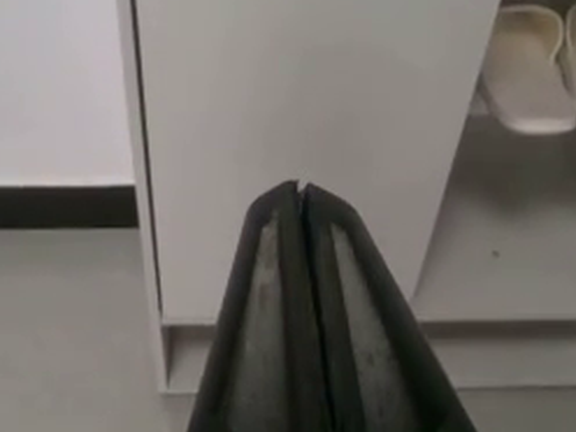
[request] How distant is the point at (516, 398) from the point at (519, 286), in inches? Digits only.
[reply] 5.9
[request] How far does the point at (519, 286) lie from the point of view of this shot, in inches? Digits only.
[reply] 31.4
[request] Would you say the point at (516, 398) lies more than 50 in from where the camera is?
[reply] no
